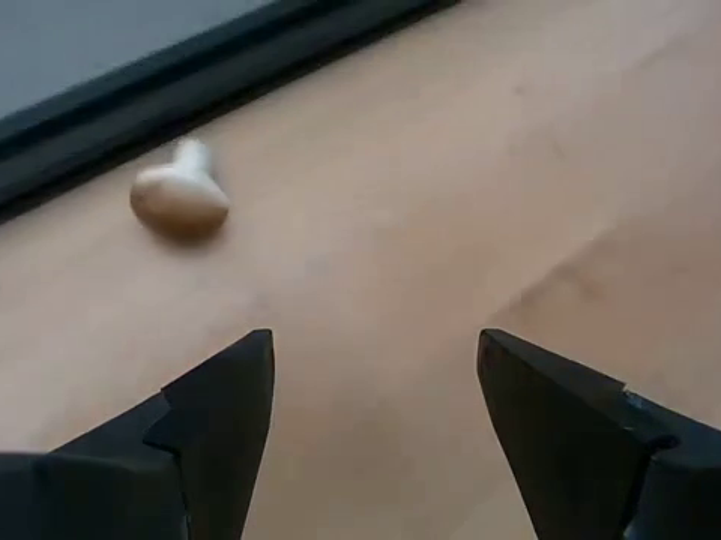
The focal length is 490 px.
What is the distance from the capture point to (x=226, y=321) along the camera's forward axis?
15.8cm

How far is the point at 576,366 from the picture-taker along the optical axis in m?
0.09

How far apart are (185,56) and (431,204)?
3.92 inches

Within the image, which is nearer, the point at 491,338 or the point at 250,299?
the point at 491,338

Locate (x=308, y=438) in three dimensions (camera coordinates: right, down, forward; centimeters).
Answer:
(-1.7, 5.5, 15.6)

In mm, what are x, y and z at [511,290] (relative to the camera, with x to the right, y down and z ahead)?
(56, 8, 185)

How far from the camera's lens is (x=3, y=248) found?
0.15m

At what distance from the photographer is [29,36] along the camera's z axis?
0.16 meters

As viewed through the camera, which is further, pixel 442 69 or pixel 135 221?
pixel 442 69

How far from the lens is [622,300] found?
195mm

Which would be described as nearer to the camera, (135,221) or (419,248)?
(135,221)

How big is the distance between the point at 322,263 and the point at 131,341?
0.07 m

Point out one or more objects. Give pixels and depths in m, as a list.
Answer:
- dark frame rail (74, 135): 0.145 m

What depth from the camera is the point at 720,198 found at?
0.716 feet

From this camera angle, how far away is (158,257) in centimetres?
15.7

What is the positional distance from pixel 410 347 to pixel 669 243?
0.398 feet

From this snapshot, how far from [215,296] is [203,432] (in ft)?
0.32

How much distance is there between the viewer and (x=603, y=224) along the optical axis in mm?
201
